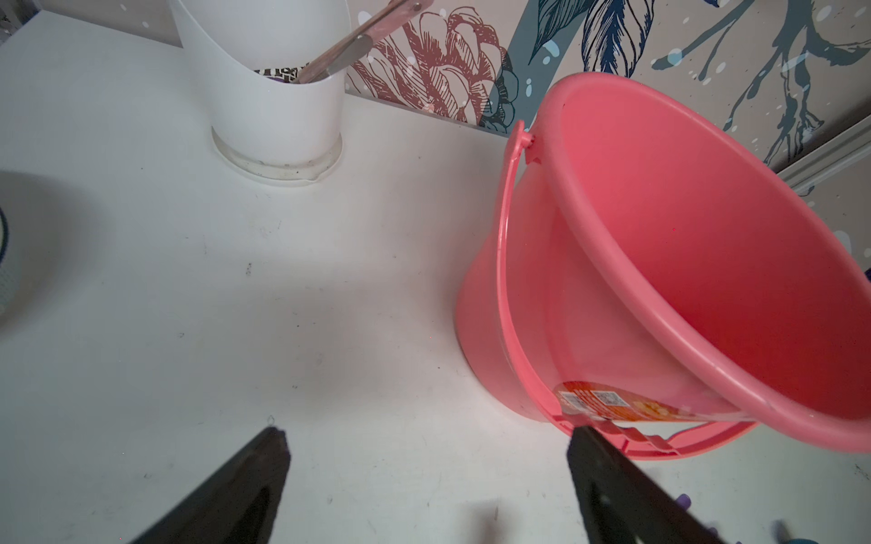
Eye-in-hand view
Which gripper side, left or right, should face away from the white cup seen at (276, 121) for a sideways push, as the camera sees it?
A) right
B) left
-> A)
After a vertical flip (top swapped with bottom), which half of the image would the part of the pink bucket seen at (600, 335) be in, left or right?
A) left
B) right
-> B)
